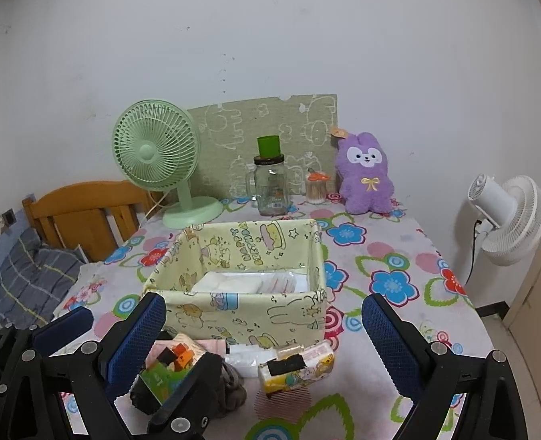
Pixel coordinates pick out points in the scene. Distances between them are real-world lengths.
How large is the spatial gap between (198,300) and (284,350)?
108mm

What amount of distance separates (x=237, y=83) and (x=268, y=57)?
11.1 centimetres

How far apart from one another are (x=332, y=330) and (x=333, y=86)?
58.0cm

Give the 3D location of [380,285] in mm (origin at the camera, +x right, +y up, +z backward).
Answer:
(168, -99, -339)

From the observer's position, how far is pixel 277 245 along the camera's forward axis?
0.360m

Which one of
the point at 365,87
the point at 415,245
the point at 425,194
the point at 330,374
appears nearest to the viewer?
the point at 330,374

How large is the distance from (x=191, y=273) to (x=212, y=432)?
0.743ft

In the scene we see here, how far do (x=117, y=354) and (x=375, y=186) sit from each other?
575 mm

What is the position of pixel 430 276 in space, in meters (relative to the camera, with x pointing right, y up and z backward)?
(0.264, -0.090, -0.336)

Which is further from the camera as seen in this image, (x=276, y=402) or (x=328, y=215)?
(x=328, y=215)

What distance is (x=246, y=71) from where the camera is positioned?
1.895 feet

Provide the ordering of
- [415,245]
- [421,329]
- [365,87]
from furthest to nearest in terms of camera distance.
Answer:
1. [365,87]
2. [415,245]
3. [421,329]

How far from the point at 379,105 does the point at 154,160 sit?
0.586m

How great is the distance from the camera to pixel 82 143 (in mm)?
694

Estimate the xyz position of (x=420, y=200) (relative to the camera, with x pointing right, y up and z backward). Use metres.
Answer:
(0.476, 0.064, -0.679)

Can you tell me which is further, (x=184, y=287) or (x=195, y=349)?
(x=184, y=287)

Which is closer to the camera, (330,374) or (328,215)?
(330,374)

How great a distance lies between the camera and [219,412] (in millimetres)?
181

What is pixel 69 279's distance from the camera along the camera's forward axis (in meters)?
0.701

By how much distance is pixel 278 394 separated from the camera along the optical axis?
0.689 feet

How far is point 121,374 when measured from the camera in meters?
0.060

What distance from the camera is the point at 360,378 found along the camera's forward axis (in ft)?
0.702

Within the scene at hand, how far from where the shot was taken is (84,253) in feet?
2.844
